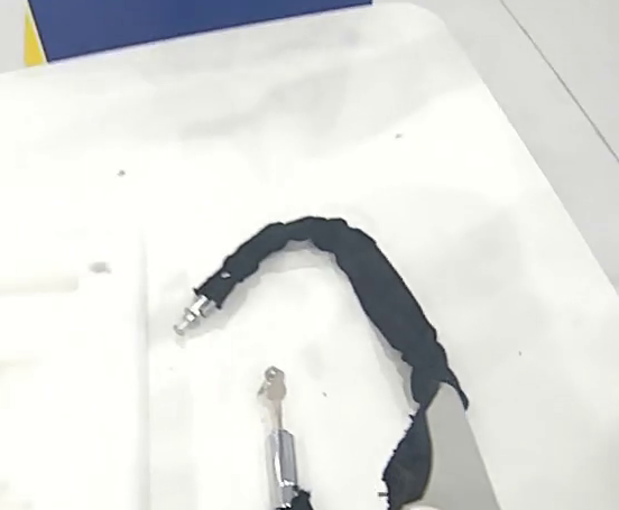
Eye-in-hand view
Of the two, the point at [146, 371] and the point at [107, 156], the one nearest the camera is the point at [146, 371].
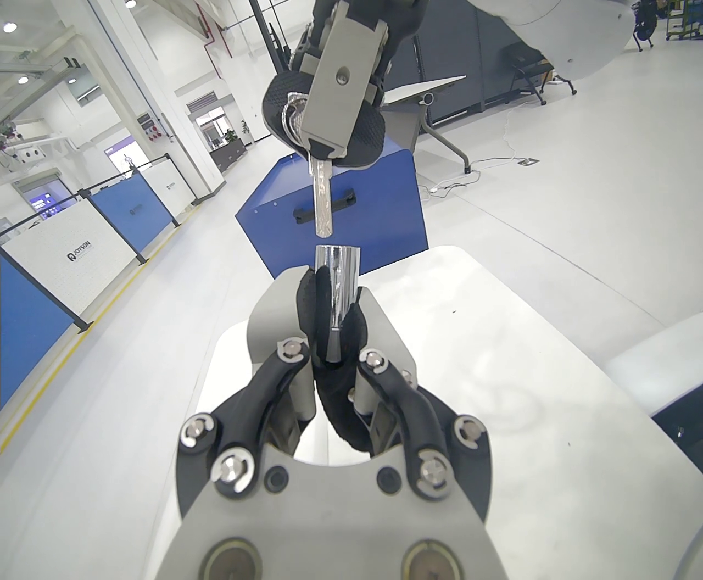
Of the two, the point at [163, 110] and the key @ [322, 203], the one nearest the camera is the key @ [322, 203].
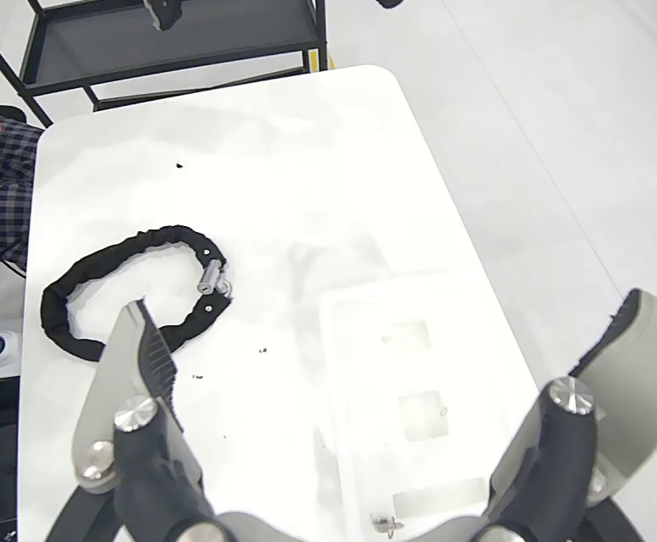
Of the two, the point at [656, 150] and the black shelf rack @ [177, 52], the one nearest the camera is the black shelf rack @ [177, 52].
